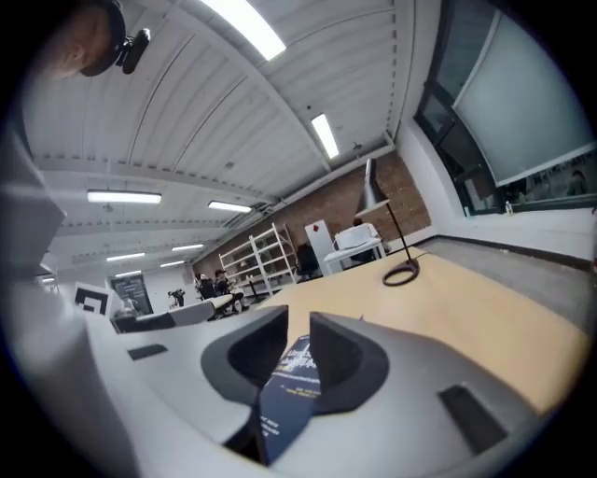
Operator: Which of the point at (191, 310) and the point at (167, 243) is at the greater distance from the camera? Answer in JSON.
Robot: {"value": "point at (167, 243)"}
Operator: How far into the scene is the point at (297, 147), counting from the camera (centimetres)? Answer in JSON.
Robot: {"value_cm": 251}
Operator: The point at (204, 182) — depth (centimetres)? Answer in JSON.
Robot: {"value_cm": 229}
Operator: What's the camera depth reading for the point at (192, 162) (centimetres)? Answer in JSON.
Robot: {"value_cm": 181}
